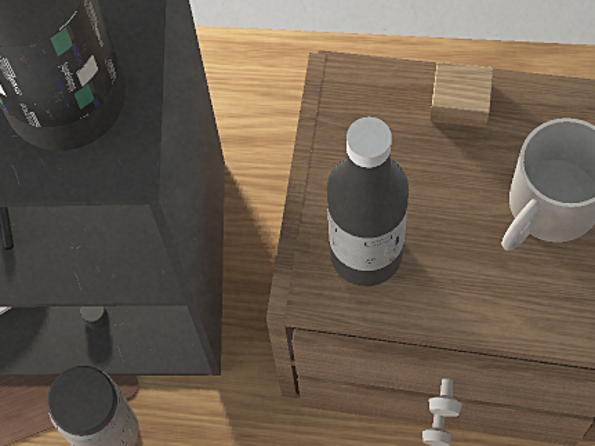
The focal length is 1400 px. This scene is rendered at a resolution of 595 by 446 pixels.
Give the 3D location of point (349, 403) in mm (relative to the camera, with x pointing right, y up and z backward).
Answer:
(49, -170, -1328)

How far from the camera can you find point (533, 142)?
1126mm

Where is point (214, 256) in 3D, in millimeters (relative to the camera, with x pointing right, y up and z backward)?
(-80, -32, -1352)

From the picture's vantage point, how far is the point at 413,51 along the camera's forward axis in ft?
4.990

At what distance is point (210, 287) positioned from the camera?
4.286 feet

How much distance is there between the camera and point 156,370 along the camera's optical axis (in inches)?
54.93

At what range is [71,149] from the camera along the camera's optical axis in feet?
3.184

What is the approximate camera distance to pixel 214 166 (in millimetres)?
1366

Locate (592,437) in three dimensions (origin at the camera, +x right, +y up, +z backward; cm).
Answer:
(27.9, -20.3, -135.0)

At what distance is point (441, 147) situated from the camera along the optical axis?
3.912 feet

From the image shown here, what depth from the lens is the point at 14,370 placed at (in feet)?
4.595

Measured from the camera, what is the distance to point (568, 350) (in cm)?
112.7
